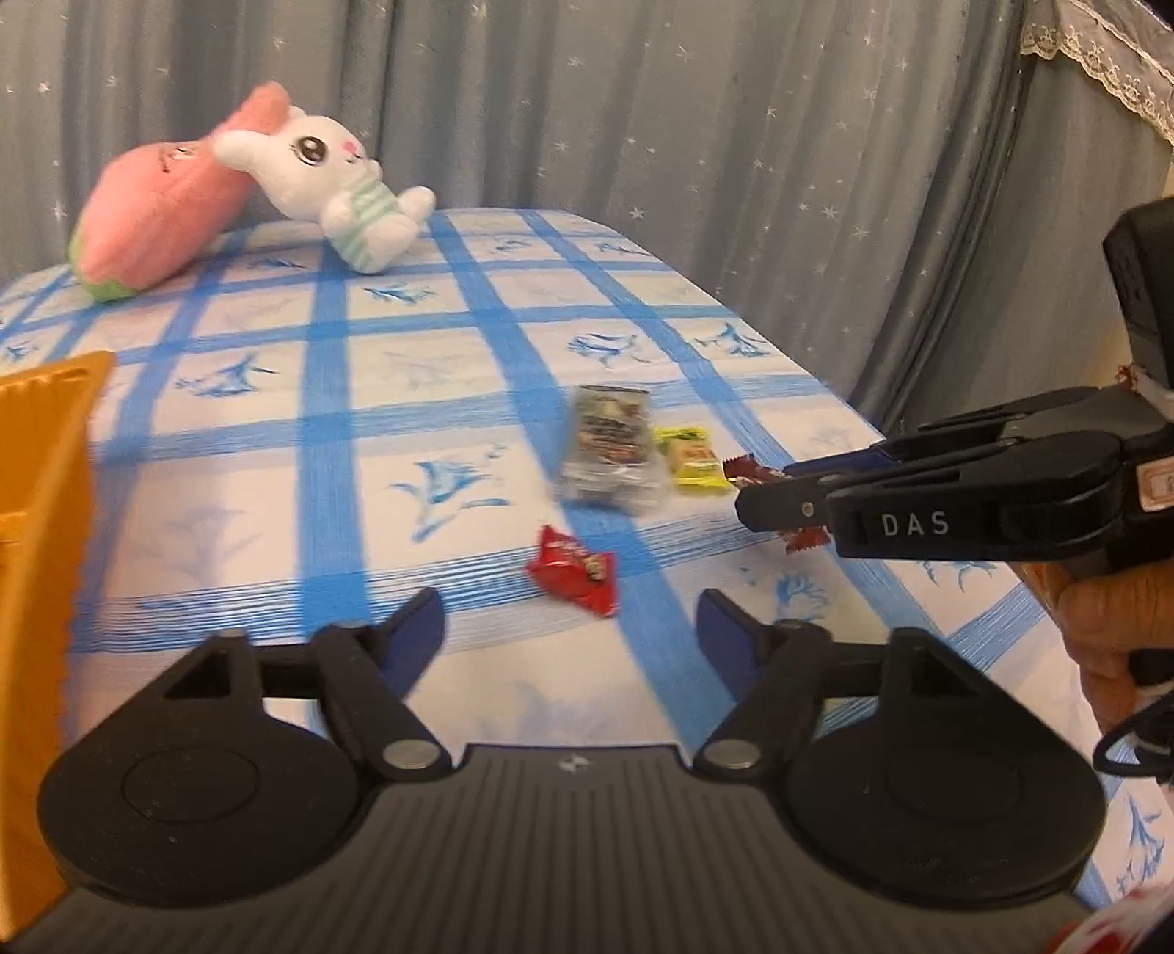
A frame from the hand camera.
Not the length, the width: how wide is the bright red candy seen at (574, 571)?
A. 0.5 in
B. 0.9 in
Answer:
B. 0.9 in
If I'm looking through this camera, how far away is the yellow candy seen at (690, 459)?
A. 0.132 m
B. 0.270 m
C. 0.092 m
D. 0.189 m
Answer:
B. 0.270 m
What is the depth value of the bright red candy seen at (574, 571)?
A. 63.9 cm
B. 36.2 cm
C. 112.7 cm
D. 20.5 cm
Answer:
D. 20.5 cm
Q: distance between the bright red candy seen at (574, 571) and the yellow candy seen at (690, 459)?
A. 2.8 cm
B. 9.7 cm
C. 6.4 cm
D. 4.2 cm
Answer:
B. 9.7 cm
